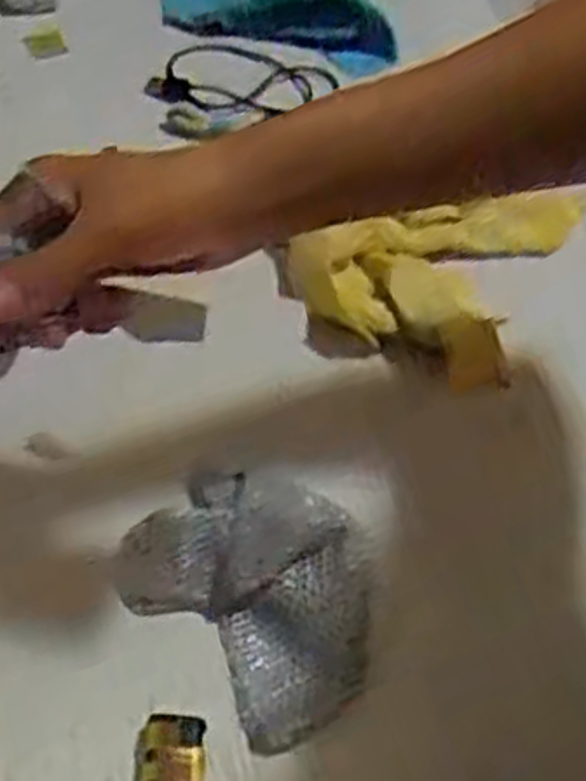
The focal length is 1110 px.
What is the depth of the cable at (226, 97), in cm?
73.5
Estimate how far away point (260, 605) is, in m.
0.46
